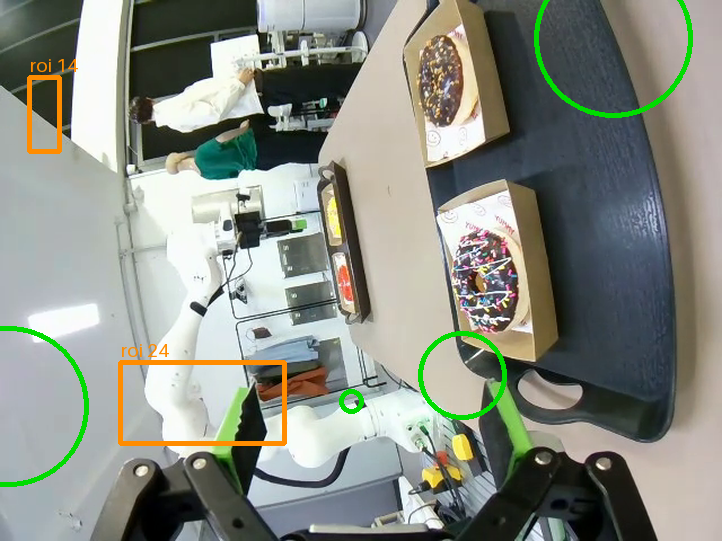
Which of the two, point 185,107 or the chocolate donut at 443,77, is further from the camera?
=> Point 185,107.
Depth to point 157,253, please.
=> 4.20 metres.
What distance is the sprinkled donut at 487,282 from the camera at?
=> 0.34 metres.
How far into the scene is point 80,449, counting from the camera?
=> 2.17 metres.
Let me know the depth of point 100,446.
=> 2.47 metres.
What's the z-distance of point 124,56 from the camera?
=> 3.62 metres.
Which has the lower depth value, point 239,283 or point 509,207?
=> Point 509,207.
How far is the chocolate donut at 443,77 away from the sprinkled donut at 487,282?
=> 0.19 metres.
